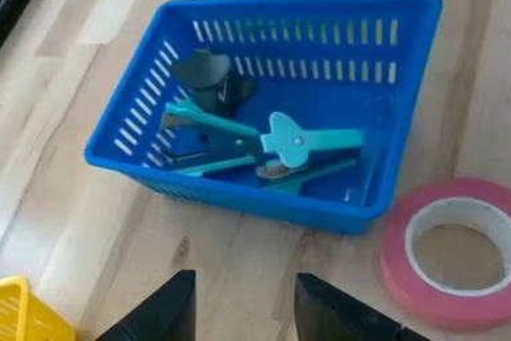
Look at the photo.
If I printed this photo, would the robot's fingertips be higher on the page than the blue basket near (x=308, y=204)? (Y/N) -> N
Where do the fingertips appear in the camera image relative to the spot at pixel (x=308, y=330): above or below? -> above
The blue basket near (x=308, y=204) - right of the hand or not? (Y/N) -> Y
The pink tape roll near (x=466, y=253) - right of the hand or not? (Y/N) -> Y
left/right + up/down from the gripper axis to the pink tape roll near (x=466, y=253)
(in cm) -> right by 10.9 cm / down by 2.7 cm
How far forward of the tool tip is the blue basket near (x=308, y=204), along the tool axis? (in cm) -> 6.9 cm
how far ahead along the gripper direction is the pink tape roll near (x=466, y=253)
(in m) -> 0.081 m
